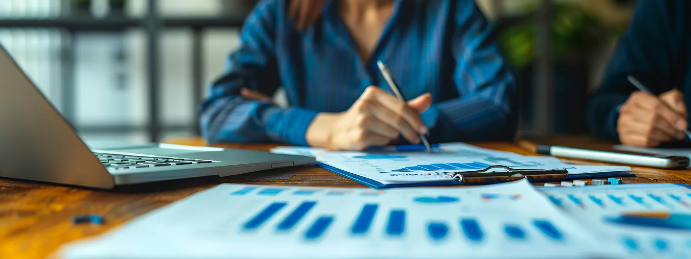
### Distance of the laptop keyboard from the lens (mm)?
484 millimeters

